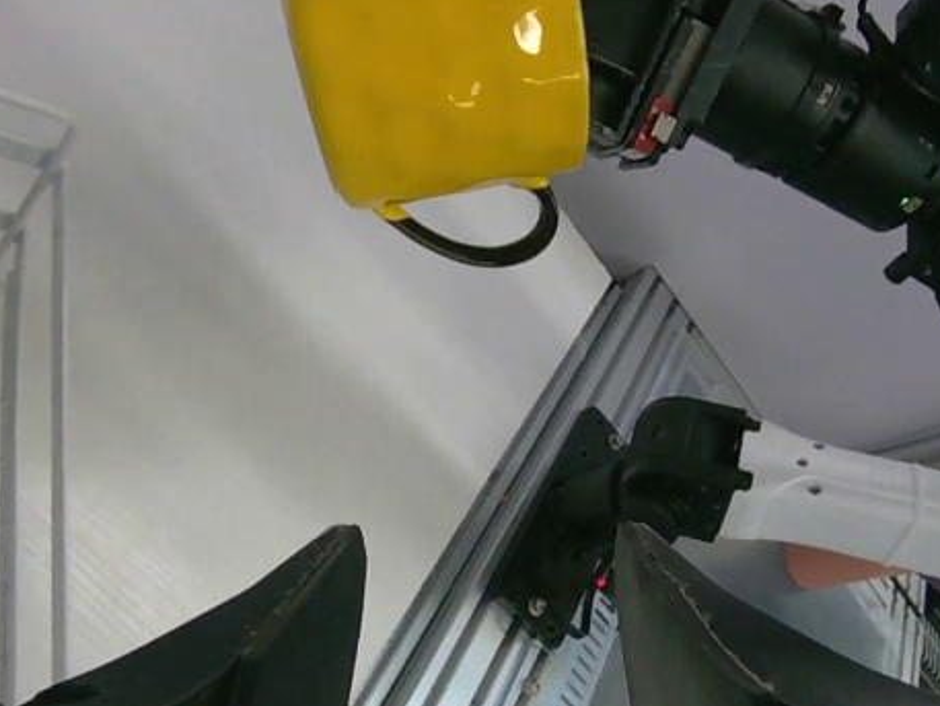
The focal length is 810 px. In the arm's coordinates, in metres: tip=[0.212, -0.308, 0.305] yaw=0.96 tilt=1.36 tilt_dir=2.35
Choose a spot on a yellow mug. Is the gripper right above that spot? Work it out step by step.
Yellow mug: at (441, 54)
Where the gripper would land: (63, 689)
Error right in the image ≈ 0.003 m
Error up in the image ≈ 0.155 m
Image right, in the arm's axes = (cos(yaw), sin(yaw)) = (cos(0.96), sin(0.96)) = (0.574, 0.819)
Image up, in the arm's axes = (-sin(yaw), cos(yaw)) = (-0.819, 0.574)
Move = error right * image right + error up * image up = 0.003 * (0.574, 0.819) + 0.155 * (-0.819, 0.574) = (-0.125, 0.091) m
Target = tip + move = (0.212, -0.308) + (-0.125, 0.091) = (0.087, -0.217) m
Length of the move = sqrt((-0.125)^2 + 0.091^2) = 0.155 m
Lined up (within 0.02 m)? 0.155 >= 0.02, so no
